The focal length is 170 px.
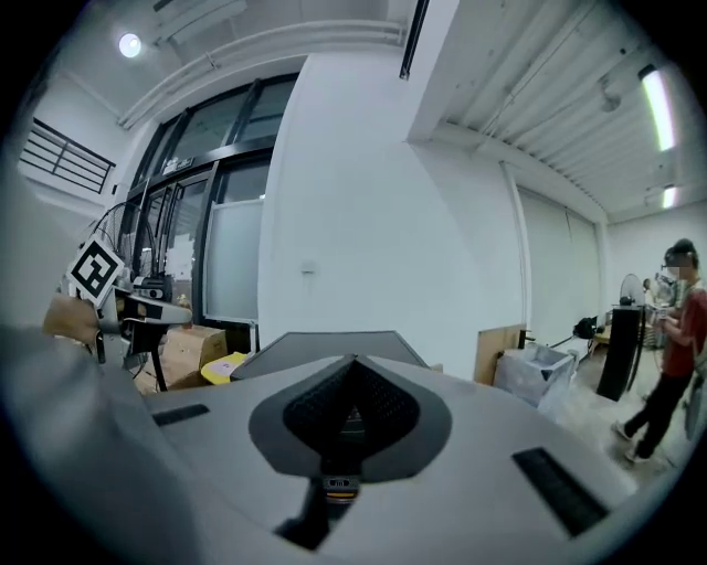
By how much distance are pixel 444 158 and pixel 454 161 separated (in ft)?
0.344

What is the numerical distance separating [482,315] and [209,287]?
102.66 inches

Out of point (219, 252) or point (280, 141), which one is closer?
point (280, 141)

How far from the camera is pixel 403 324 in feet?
3.718

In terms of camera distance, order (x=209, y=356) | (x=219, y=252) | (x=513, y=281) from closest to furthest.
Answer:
(x=209, y=356) → (x=513, y=281) → (x=219, y=252)

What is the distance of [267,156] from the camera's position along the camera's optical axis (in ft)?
5.053

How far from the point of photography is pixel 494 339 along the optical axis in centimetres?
113.1

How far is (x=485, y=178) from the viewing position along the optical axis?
124.3 centimetres

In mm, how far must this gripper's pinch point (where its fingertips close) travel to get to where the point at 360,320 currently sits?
1052

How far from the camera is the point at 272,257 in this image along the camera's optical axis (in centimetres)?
112.9

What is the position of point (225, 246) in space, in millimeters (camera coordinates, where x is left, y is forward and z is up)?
(1360, 1472, 305)

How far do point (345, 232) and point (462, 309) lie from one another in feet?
3.470

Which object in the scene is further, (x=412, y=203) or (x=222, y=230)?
(x=222, y=230)

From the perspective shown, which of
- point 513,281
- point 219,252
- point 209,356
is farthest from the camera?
point 219,252

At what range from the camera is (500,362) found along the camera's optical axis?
1.072 meters

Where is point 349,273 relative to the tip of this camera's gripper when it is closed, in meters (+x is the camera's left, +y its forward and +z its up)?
(0.042, 1.037, 0.073)

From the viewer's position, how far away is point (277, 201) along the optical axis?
1160 millimetres

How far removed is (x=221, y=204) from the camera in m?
1.495

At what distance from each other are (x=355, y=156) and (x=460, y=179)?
93.3 cm

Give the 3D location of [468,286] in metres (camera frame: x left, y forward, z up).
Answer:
(-0.875, 1.166, -0.082)

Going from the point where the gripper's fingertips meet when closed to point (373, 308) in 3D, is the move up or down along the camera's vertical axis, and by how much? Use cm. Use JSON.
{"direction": "down", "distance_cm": 17.0}

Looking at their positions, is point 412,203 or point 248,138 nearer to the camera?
point 412,203

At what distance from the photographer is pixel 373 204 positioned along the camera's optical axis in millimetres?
1175

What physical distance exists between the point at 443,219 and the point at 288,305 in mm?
1325

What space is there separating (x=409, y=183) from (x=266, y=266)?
1.251 metres

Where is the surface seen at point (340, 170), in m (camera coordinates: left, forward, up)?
(0.125, 1.185, 0.828)

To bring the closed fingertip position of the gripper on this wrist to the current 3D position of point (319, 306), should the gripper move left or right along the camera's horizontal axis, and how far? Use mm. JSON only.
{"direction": "left", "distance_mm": 247}
